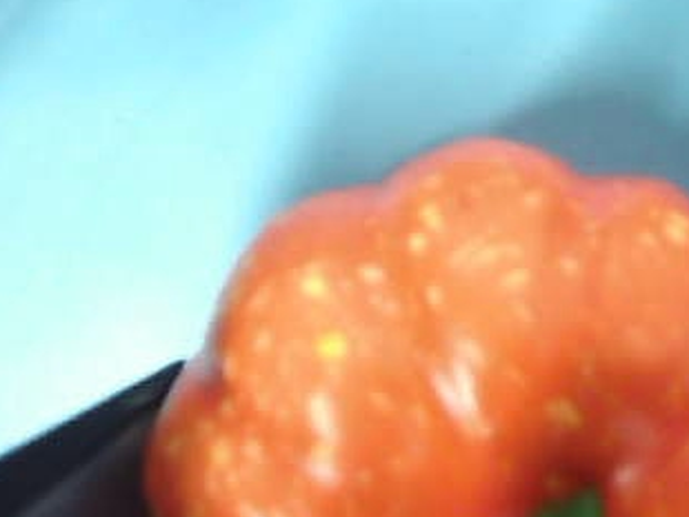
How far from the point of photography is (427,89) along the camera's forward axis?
151mm

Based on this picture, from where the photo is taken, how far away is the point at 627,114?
0.145 metres

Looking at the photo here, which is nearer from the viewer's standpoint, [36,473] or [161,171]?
[36,473]

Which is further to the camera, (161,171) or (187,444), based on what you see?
(161,171)

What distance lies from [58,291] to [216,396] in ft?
0.217

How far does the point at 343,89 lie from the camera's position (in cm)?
15.3

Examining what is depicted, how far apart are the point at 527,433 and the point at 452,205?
24mm

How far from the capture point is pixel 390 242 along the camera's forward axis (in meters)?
0.104

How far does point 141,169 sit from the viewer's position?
15.9 centimetres

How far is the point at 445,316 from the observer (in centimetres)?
9.9

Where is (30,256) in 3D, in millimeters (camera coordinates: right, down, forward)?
(-47, -1, 163)

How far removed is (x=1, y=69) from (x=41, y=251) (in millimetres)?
28

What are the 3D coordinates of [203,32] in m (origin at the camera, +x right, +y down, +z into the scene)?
(-0.021, -0.034, 0.155)

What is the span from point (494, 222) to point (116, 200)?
7.7cm

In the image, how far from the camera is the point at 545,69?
0.482 feet

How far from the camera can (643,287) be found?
99mm

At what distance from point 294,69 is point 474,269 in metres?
0.065

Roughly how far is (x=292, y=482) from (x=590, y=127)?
0.249 ft

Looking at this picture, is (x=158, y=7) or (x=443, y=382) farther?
(x=158, y=7)

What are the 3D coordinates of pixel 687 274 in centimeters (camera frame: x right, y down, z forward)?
(3.5, 0.2, 10.0)

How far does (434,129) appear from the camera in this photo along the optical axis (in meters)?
0.151
